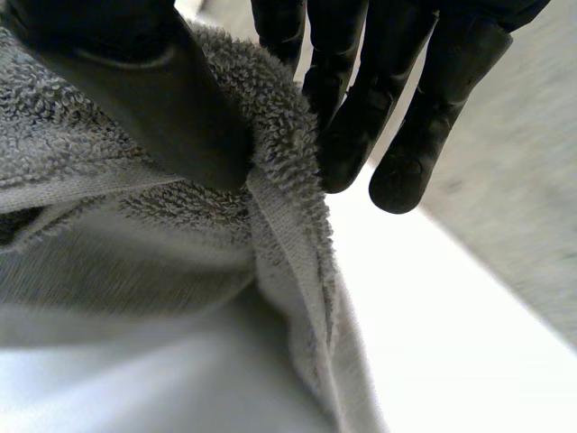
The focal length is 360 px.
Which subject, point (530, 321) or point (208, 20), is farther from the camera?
point (208, 20)

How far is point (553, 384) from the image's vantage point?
17.55 inches

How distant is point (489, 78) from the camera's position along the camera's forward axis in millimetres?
578

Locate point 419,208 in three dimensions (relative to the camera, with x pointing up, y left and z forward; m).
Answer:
(0.009, -0.252, 0.666)

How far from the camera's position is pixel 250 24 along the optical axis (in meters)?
0.86

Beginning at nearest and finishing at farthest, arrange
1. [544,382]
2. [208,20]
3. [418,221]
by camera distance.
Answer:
[544,382] → [418,221] → [208,20]

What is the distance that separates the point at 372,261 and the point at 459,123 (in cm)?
34.0

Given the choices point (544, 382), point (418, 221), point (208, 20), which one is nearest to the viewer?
point (544, 382)

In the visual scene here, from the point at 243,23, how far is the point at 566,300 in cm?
87.6

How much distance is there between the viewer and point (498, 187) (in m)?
0.59

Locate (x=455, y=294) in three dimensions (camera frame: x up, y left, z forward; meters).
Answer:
(-0.111, -0.234, 0.484)

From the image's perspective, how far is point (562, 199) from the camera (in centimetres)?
54.1

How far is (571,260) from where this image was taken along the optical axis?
545mm

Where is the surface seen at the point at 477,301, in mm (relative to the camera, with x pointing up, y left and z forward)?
(-126, -274, 503)

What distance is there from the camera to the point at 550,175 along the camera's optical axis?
0.55 meters

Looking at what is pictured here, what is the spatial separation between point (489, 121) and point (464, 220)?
17.3cm

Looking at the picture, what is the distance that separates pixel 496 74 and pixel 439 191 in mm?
210

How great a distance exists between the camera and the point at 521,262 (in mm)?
585

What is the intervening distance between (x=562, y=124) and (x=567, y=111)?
0.061ft

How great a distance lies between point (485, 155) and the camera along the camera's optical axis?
59.7 cm

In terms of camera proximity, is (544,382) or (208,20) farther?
(208,20)

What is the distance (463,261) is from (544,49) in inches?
13.56
